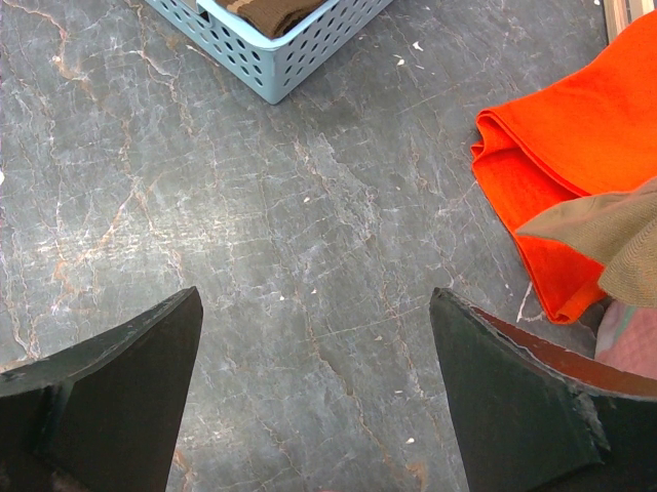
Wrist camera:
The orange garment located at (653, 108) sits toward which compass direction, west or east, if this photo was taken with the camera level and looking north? East.
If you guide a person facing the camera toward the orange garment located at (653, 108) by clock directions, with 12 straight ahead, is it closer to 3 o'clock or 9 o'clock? 9 o'clock.
